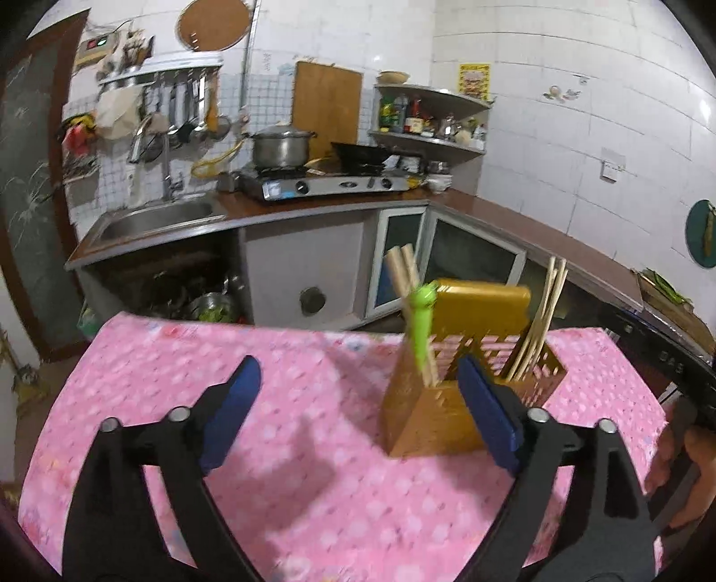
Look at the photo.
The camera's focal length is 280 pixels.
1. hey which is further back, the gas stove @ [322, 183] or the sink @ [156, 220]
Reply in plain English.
I'd go with the gas stove.
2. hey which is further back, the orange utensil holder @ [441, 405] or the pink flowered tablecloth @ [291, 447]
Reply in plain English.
I'd go with the pink flowered tablecloth.
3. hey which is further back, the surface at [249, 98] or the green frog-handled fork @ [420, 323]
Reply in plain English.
I'd go with the surface at [249, 98].
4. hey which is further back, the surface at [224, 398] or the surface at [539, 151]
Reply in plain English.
I'd go with the surface at [539, 151].
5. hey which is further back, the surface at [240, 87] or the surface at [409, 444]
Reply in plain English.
I'd go with the surface at [240, 87].
